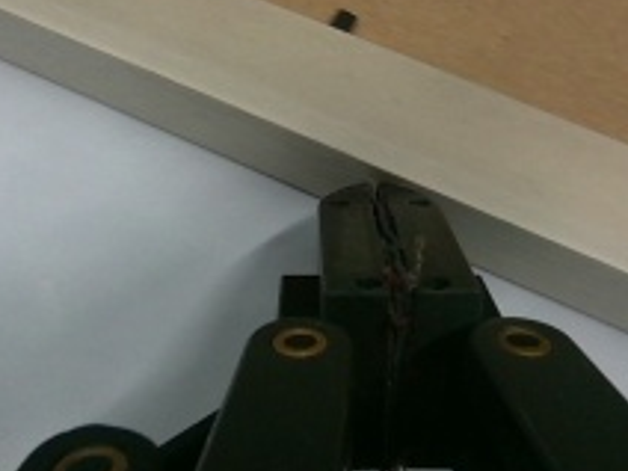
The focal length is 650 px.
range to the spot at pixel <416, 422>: 8.0 cm.
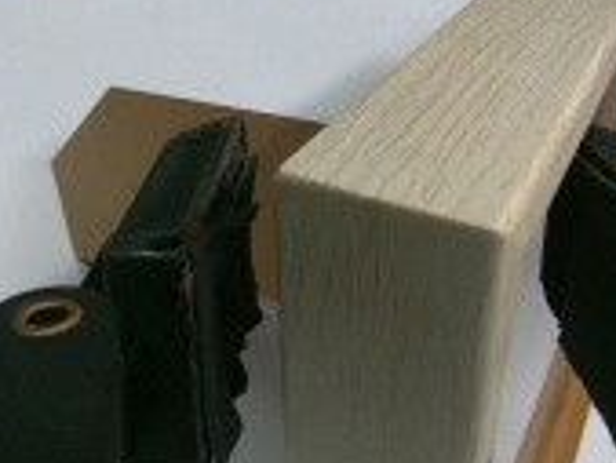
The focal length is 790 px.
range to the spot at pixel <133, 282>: 7.5 cm.
